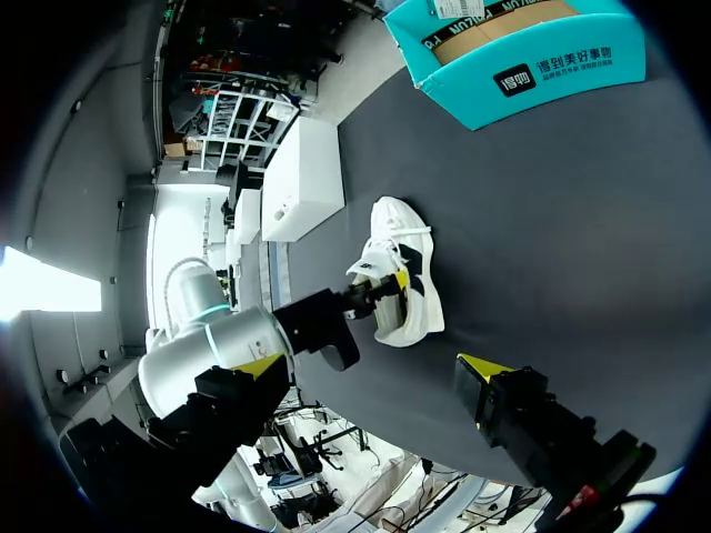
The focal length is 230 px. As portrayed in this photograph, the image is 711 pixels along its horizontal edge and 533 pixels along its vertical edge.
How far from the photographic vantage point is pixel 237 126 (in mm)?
3080

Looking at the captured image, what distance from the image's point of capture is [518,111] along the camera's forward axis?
25.4cm

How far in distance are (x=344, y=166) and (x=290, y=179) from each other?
259 mm

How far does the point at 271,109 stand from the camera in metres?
2.555

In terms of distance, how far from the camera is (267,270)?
51.48 inches

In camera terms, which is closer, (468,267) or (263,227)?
(468,267)

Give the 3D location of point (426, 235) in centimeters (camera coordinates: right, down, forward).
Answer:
(9.7, -6.8, 41.3)

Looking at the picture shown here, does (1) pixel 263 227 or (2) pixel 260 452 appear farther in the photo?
(2) pixel 260 452

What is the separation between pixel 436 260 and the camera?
1.362 ft

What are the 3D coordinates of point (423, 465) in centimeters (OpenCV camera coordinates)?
(24.4, 91.5, 80.9)

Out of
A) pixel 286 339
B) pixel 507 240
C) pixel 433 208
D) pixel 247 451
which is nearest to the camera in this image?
pixel 286 339

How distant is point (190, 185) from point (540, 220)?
17.621 ft

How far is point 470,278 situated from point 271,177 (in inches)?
32.06

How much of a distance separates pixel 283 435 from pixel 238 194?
3.130 metres

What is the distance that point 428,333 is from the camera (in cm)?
43.2

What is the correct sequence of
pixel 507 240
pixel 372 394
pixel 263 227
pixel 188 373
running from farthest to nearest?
pixel 263 227, pixel 372 394, pixel 507 240, pixel 188 373

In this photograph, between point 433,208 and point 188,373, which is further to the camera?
point 433,208

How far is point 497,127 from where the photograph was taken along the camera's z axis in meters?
0.294

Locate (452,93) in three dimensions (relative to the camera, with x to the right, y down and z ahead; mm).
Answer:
(113, -253, 243)

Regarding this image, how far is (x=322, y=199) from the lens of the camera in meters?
0.583

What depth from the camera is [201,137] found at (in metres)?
2.564

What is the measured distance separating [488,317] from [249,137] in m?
4.649

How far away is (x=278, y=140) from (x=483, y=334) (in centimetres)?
444.4
